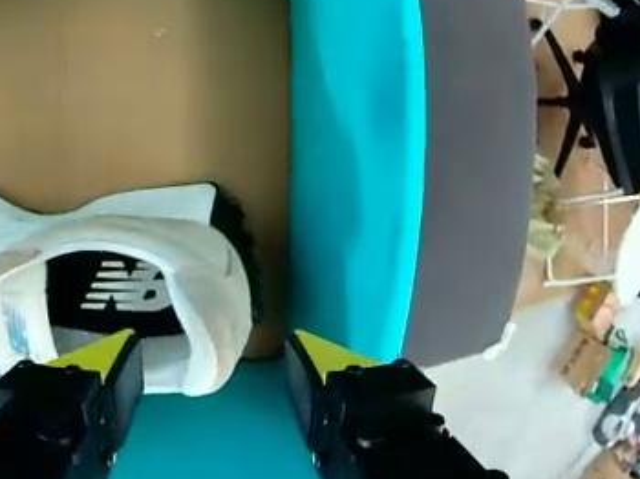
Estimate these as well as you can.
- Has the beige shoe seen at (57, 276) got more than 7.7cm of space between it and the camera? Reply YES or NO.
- YES
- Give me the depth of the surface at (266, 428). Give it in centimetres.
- 20.4cm or so.
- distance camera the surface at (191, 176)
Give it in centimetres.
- Roughly 22.3cm.
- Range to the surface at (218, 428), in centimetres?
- Maybe 19.8cm.
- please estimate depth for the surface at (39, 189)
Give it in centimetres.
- About 19.3cm.
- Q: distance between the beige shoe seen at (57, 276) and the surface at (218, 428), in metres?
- About 0.125m.
